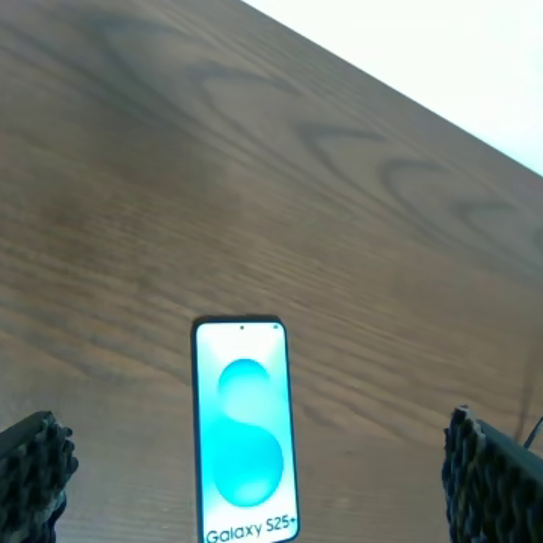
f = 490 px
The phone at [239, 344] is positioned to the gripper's left.
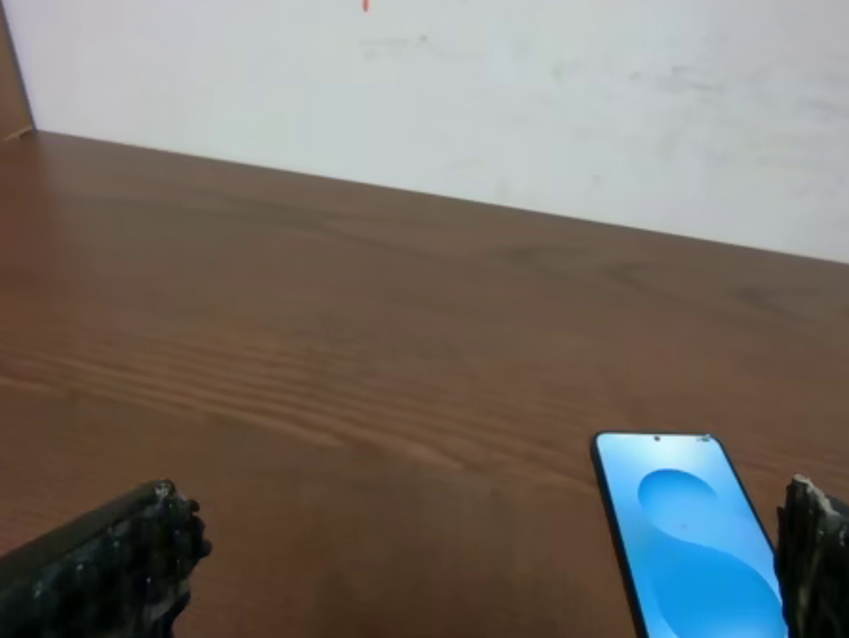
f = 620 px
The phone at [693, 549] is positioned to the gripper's right.
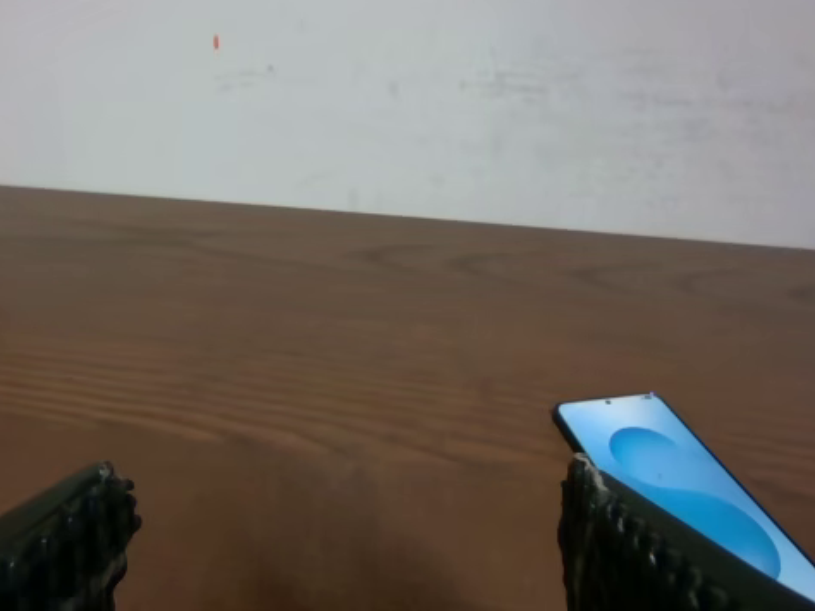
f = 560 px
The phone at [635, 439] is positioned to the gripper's right.
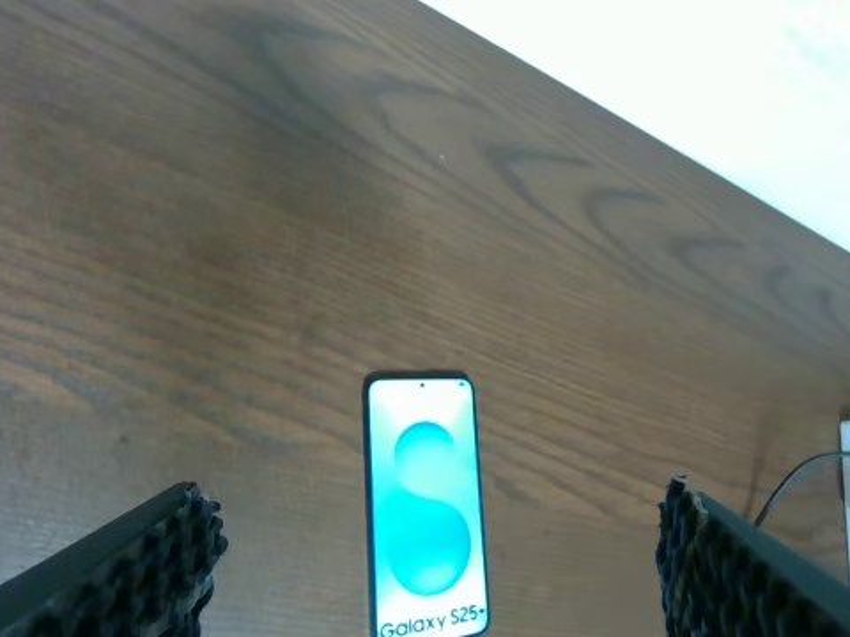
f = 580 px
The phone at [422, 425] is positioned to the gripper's left.
